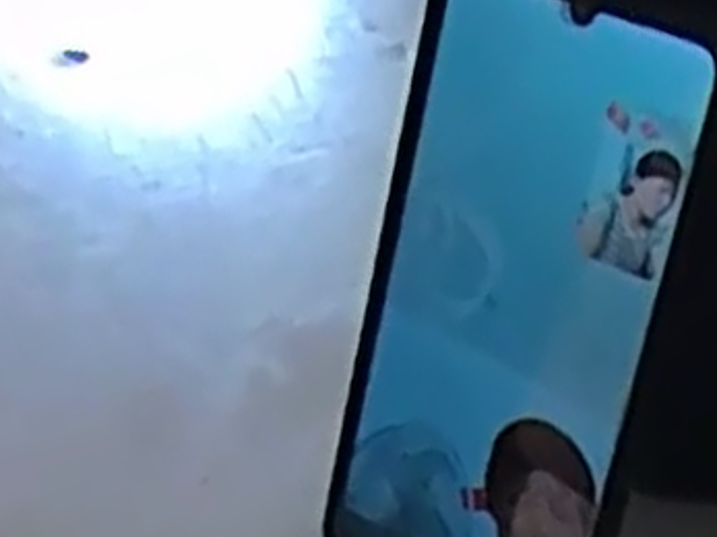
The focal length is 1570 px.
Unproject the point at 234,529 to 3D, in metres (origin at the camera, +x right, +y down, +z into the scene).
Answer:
(-0.034, 0.073, 0.443)

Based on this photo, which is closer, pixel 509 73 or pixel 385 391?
pixel 509 73

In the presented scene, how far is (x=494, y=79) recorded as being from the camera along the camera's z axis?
1.185 feet

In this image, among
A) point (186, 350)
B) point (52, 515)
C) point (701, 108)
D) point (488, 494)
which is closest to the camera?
point (701, 108)

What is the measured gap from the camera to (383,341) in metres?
0.40

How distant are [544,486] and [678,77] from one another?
110 mm

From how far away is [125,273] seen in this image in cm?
54.0

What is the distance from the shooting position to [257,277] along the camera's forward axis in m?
0.53

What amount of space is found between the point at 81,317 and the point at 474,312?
18.4 cm

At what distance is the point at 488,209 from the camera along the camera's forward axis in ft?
1.23

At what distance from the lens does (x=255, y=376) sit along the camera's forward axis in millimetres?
498

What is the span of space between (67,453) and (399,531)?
0.389ft

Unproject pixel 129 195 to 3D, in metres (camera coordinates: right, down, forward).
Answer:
(-0.081, -0.026, 0.572)

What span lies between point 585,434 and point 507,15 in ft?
0.33

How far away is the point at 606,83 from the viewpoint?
0.35 metres

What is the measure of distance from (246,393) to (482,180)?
0.15 m

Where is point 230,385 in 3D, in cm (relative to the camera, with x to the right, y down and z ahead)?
(-4.0, 3.6, 49.5)

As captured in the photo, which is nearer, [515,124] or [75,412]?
[515,124]

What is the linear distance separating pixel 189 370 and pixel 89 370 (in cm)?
3.1

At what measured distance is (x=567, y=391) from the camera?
376 millimetres

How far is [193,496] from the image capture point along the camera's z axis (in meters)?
0.46

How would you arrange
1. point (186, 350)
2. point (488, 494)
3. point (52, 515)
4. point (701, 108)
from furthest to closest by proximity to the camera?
point (186, 350) > point (52, 515) > point (488, 494) > point (701, 108)

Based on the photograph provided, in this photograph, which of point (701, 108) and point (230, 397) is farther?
point (230, 397)
